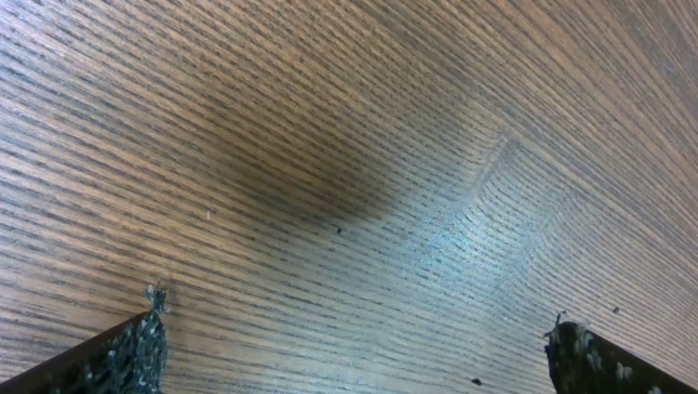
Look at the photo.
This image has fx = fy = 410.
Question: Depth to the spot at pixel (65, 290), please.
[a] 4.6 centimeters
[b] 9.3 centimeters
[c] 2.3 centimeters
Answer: [b] 9.3 centimeters

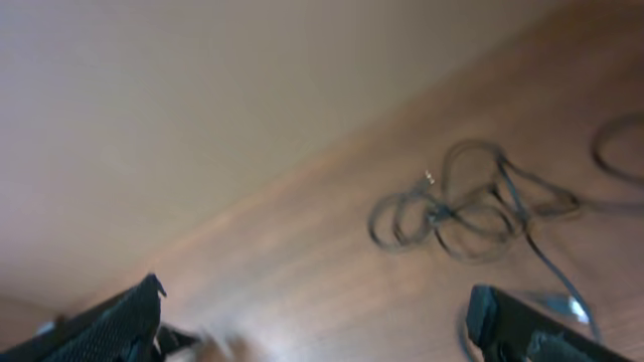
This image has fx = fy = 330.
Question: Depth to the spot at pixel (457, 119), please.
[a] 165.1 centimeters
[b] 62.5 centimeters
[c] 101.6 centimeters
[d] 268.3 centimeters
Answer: [b] 62.5 centimeters

